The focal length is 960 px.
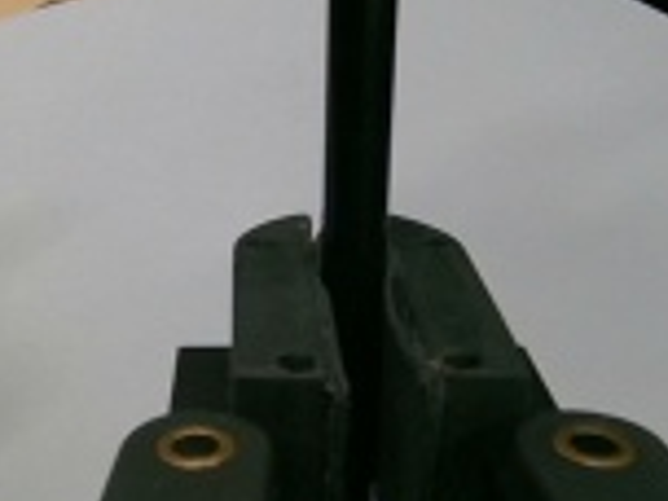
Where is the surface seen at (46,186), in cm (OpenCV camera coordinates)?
(-10.8, -2.4, 34.7)

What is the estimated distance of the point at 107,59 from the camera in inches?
16.37

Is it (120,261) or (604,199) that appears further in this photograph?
(604,199)

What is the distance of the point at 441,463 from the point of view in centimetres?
7.8

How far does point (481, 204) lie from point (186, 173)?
0.378 feet

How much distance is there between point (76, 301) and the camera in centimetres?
30.8

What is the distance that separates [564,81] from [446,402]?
40.5cm

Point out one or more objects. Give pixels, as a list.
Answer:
- thin black stick [358,46]

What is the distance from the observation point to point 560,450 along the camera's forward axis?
0.07 m

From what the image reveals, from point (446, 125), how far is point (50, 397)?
214mm

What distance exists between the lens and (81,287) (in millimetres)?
312

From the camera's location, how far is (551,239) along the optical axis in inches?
14.49

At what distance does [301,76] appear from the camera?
0.43m

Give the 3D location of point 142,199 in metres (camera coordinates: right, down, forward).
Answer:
(-0.072, -0.019, 0.350)

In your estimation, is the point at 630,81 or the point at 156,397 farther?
the point at 630,81

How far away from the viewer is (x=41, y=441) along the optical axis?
26.6cm

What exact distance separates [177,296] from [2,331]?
0.191 feet

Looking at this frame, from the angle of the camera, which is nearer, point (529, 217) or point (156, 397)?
point (156, 397)
